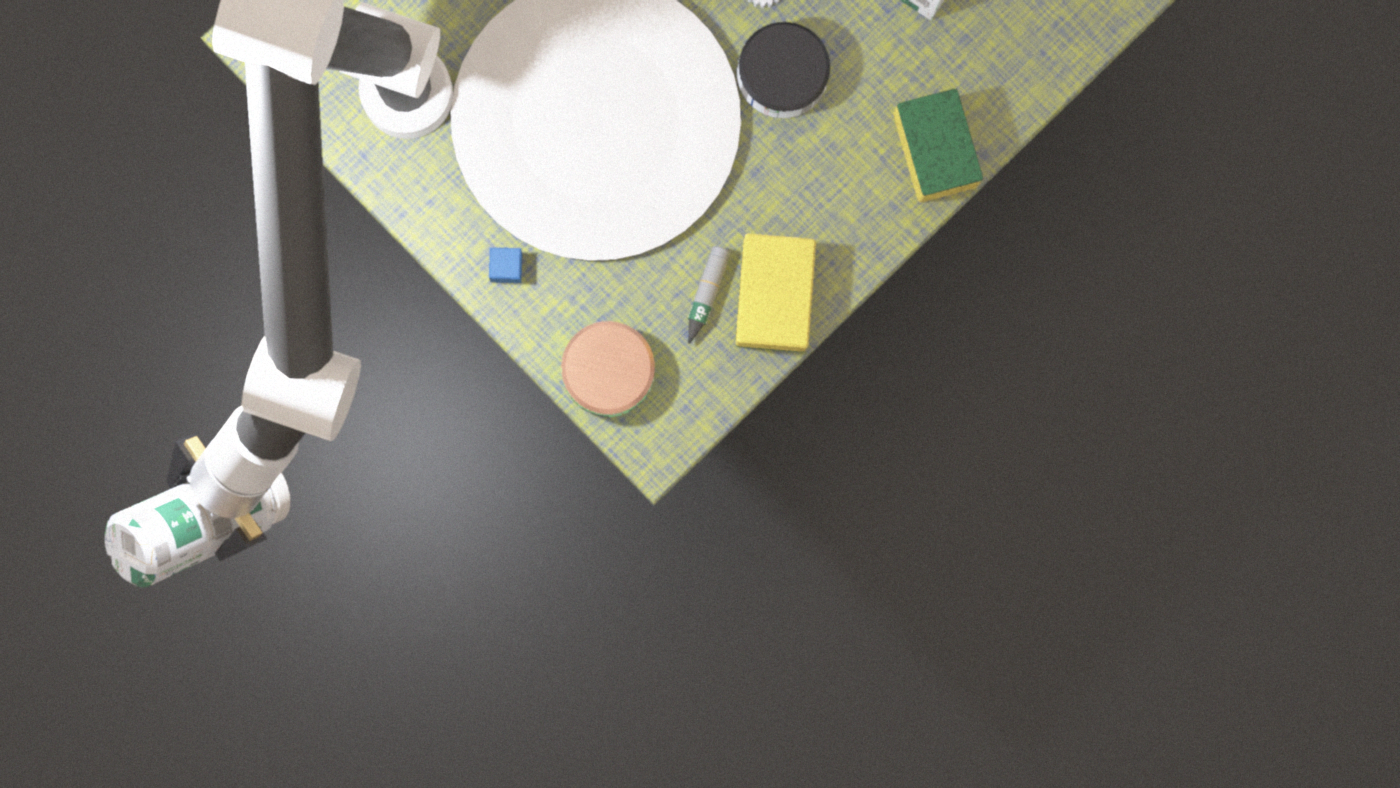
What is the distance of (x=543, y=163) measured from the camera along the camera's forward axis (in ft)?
7.17

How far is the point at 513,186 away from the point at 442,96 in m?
0.10

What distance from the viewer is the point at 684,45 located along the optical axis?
7.197 ft

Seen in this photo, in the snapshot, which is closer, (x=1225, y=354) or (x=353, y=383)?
(x=353, y=383)

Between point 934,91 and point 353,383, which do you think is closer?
point 353,383

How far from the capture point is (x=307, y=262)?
1675 millimetres

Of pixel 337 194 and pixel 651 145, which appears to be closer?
pixel 651 145

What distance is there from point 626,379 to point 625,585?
679 mm

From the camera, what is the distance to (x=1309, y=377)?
2819mm

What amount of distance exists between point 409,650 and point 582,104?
0.83 meters

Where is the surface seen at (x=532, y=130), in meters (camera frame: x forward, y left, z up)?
(2.188, 0.156, 0.245)

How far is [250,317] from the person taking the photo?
2792mm

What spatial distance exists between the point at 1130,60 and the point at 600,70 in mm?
907

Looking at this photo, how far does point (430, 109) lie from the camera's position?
84.89 inches

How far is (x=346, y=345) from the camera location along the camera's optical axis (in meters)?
2.79

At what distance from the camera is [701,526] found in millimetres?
2779

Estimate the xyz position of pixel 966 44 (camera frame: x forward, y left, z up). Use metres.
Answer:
(2.213, -0.250, 0.328)
